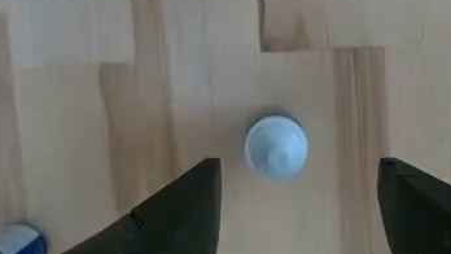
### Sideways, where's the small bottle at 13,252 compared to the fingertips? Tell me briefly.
Roughly 9.2 centimeters left.

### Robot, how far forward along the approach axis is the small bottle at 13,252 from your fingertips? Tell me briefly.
Around 1.3 centimeters to go.

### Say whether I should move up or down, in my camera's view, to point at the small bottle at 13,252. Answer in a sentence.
I'd say down.

